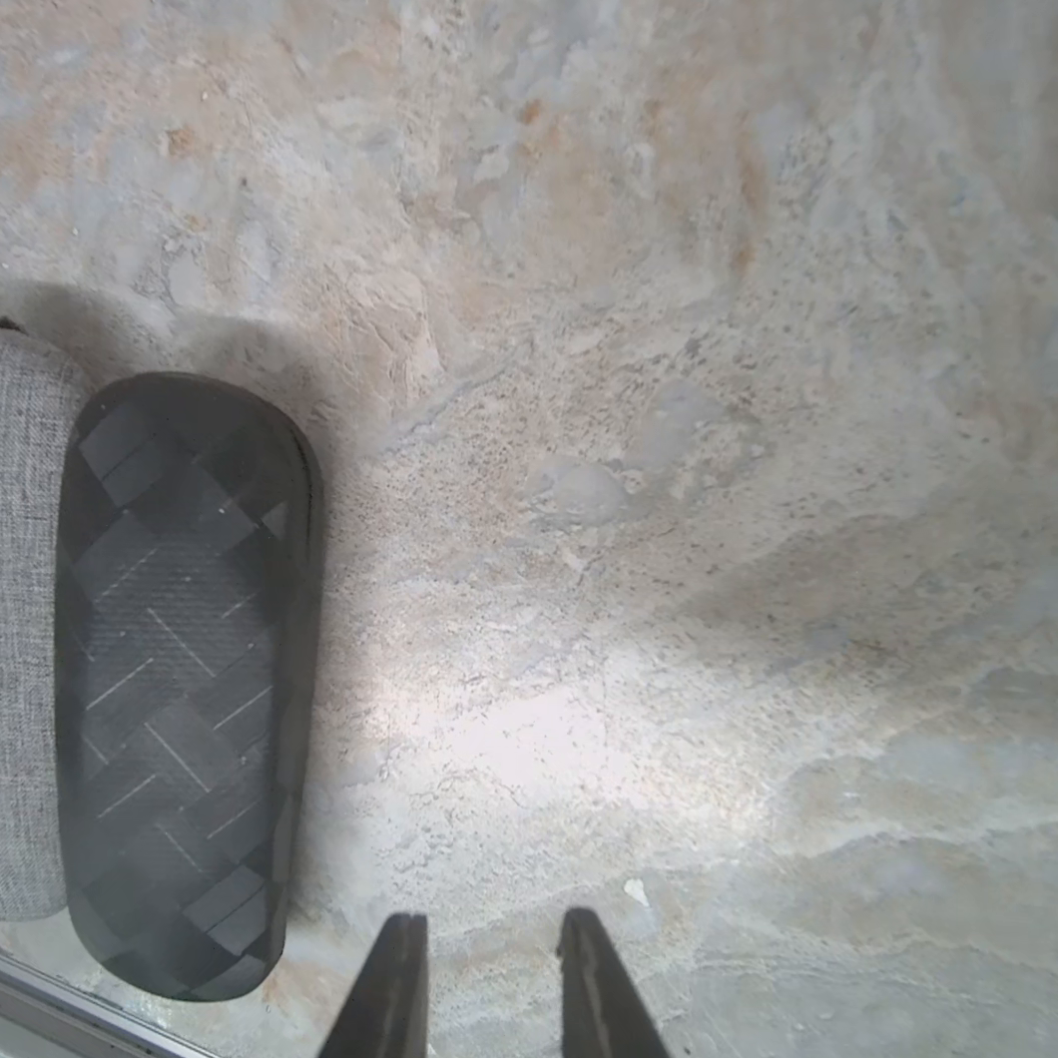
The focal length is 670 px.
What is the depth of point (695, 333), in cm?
14.5
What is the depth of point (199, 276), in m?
0.182
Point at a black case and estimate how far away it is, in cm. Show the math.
Position in the image: (185, 681)
Edge pixels: (167, 998), (198, 376)
Size in pixels = sqrt((198 - 167)^2 + (998 - 376)^2) = 623 px
True size ≈ 15.5 cm
Distance = focal length * true size / size in pixels = 670 * 15.5 / 623 = 16.7 cm
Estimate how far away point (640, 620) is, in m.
0.158
